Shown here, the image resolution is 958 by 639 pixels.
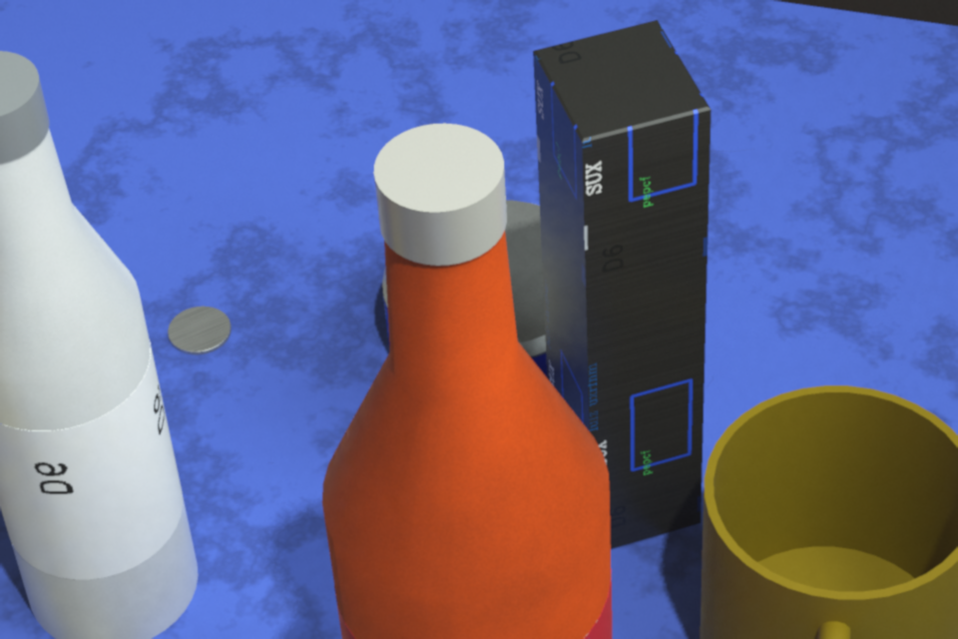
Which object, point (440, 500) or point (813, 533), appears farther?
point (813, 533)

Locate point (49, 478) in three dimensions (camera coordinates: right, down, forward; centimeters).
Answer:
(-13.7, 5.1, 78.0)

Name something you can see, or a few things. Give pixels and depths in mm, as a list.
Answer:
- bottle (462, 432): 602 mm

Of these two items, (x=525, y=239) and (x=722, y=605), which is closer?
(x=722, y=605)

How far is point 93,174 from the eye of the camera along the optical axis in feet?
3.332

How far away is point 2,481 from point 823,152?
381 millimetres

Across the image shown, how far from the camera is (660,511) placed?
859 millimetres

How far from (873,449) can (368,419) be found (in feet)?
0.830

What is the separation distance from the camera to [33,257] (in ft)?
2.392

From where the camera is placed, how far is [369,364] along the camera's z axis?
3.062 ft

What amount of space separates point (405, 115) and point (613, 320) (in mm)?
274

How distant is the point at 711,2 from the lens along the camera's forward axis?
107.3 cm

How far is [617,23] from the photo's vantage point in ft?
3.498

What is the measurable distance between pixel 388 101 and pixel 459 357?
46.3 centimetres

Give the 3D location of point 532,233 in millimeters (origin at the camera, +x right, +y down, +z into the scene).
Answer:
(20, -33, 928)

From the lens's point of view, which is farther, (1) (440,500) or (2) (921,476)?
(2) (921,476)

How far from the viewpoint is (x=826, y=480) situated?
0.831 metres

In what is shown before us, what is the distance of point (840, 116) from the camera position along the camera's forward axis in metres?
1.018
